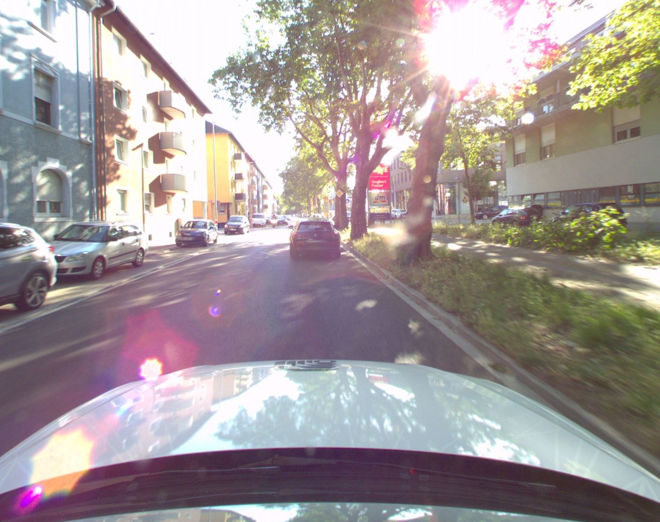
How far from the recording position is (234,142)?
5390 centimetres

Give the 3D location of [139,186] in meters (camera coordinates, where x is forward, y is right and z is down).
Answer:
(20.98, -11.06, -4.25)

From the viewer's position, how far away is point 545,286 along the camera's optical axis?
19.3ft

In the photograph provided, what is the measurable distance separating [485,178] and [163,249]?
43.5 meters

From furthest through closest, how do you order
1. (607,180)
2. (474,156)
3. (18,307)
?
(474,156) > (607,180) > (18,307)

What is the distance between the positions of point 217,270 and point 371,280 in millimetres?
4606

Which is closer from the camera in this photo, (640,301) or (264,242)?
(640,301)

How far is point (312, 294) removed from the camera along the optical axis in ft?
24.4

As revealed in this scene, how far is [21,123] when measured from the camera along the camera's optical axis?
11.9 metres

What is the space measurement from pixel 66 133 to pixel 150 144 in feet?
27.9

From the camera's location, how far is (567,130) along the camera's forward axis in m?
30.0

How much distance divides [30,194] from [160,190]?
11.9 metres

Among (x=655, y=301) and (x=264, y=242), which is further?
(x=264, y=242)

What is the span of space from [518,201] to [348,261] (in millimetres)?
30782

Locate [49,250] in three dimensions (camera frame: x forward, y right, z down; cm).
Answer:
(708, -548, -19)

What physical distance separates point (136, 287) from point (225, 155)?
4307 cm

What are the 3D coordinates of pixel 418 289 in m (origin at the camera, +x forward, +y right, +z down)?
(7.39, 1.59, 0.49)

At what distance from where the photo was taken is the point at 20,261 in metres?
6.24

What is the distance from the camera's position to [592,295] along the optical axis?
18.7 feet

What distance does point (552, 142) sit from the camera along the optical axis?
32020mm

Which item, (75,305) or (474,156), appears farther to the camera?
(474,156)

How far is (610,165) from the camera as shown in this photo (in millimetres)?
26371

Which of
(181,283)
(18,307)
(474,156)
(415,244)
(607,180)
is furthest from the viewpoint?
(474,156)
